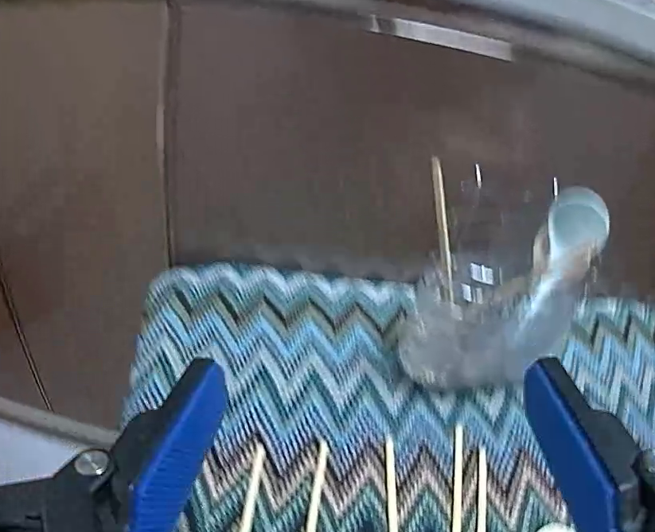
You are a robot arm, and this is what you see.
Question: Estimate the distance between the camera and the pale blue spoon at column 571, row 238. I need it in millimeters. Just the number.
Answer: 338

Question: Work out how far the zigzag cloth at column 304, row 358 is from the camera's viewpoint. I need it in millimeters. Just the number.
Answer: 412

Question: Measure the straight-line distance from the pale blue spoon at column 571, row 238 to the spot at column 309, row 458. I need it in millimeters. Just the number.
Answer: 253

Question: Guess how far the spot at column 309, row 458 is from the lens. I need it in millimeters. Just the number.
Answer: 333

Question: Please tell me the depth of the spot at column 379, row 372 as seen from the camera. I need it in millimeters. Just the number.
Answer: 408

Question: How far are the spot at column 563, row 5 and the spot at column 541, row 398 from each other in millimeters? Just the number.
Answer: 363

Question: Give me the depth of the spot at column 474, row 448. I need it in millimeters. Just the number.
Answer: 350

